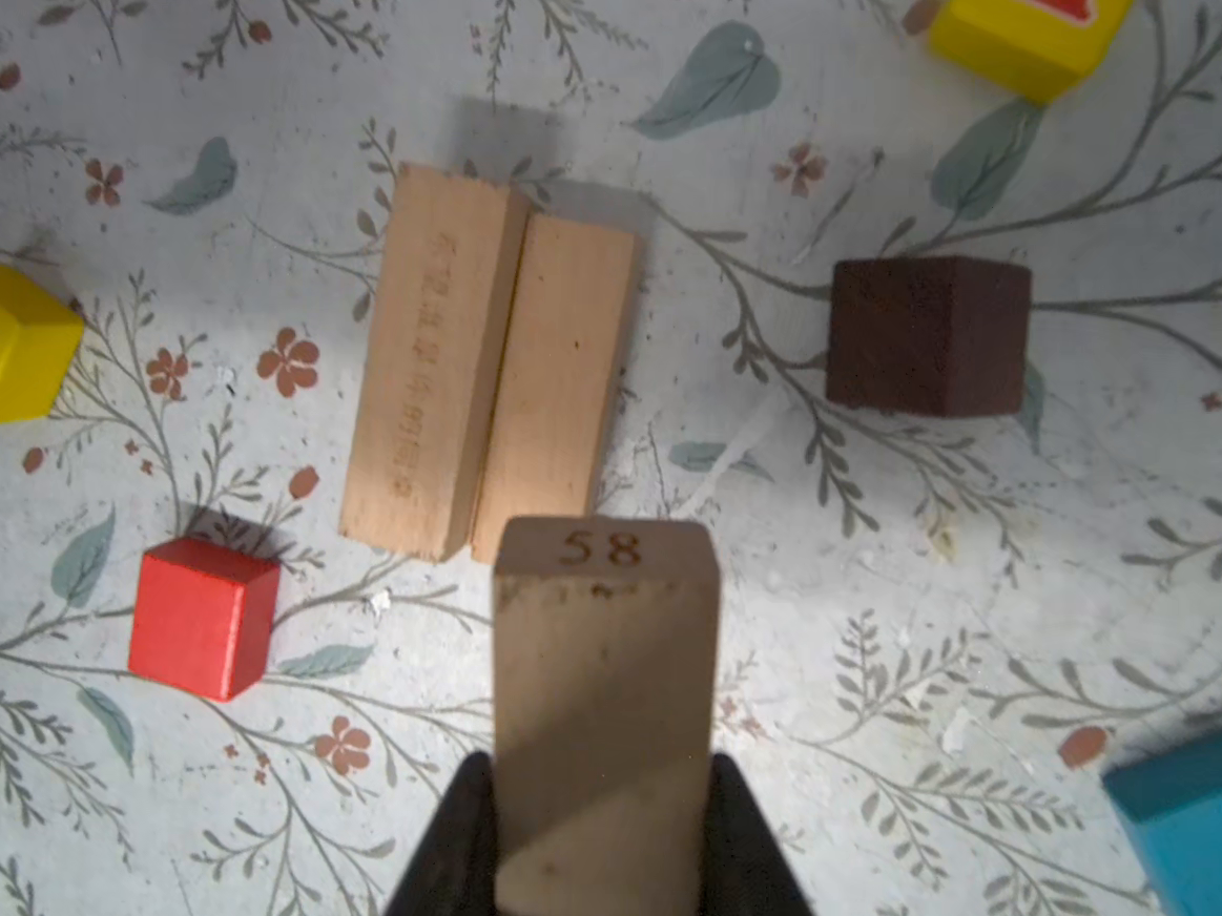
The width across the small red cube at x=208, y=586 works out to 3.3 cm.
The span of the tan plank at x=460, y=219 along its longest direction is 7.3 cm.
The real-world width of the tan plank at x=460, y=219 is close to 2.7 cm.
